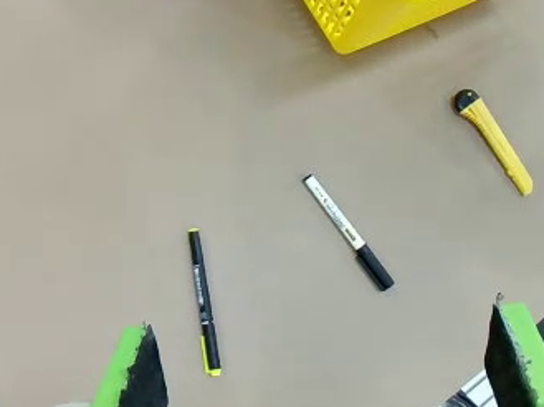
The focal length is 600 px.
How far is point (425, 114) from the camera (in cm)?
66.3
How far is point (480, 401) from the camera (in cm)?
71.9
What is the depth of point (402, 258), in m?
0.596
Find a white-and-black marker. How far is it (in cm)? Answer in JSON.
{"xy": [364, 253], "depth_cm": 57.6}
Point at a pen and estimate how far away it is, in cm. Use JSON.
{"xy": [209, 341], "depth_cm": 51.0}
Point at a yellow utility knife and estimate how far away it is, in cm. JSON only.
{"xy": [470, 105], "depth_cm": 66.9}
